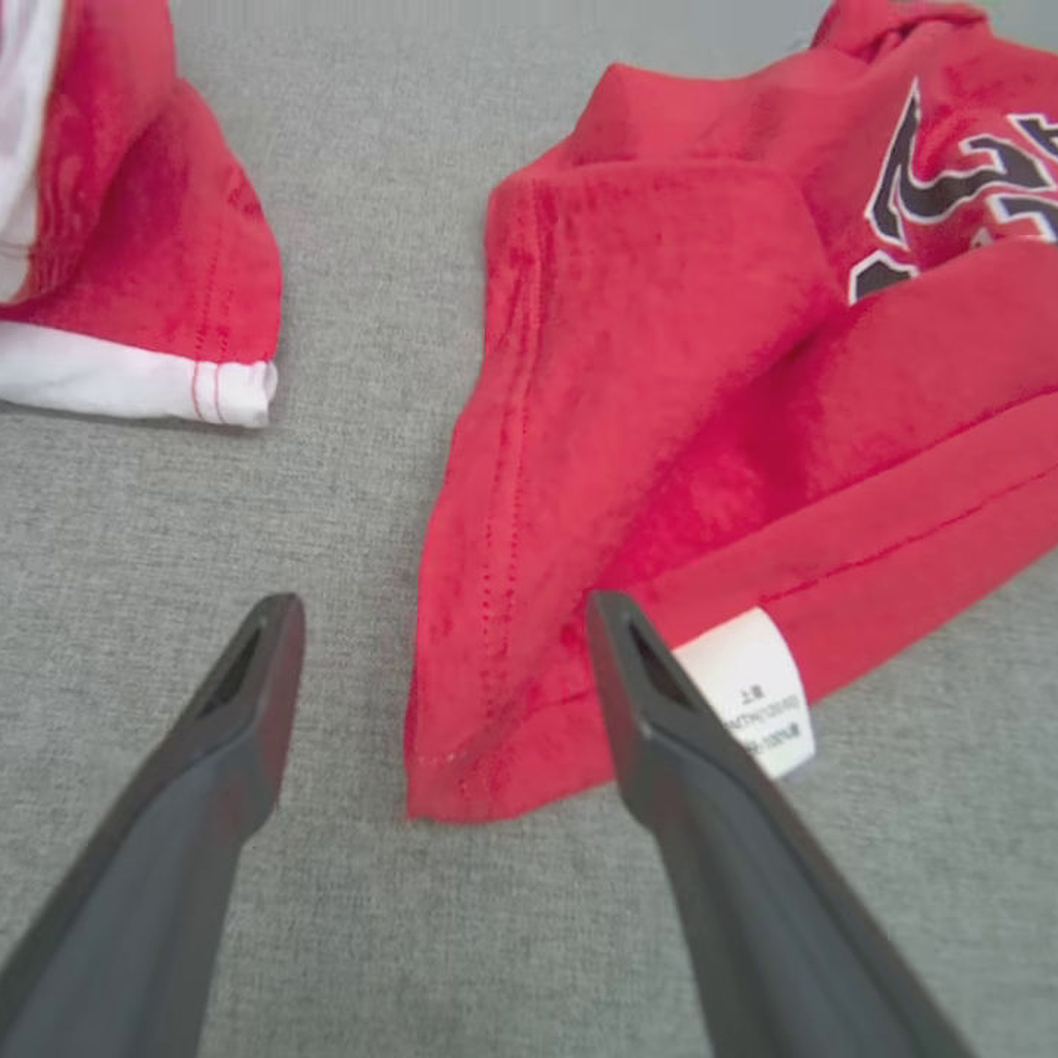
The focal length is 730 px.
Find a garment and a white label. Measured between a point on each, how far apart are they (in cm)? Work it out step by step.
Garment: at (898, 306), depth ≈ 17.1 cm
White label: at (741, 666), depth ≈ 14.0 cm
Gap across the image ≈ 9.4 cm
Depth gap = 17.1 - 14.0 = 3.1 cm
Straight-line distance = √(gap across the image² + depth gap²) = √(9.4² + 3.1²) = 9.9 cm
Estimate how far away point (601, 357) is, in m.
0.159
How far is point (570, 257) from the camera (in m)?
0.177
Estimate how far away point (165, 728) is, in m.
0.141
